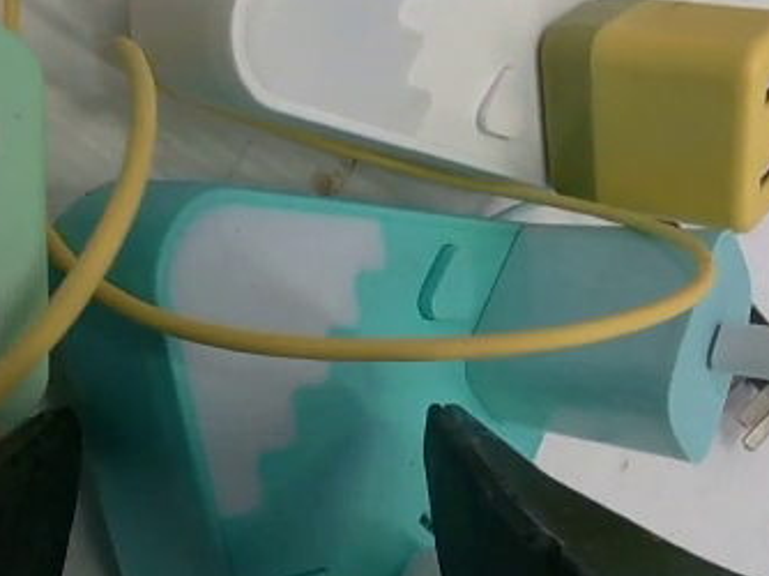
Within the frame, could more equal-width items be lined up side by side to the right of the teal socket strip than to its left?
yes

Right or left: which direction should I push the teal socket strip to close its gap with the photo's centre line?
right

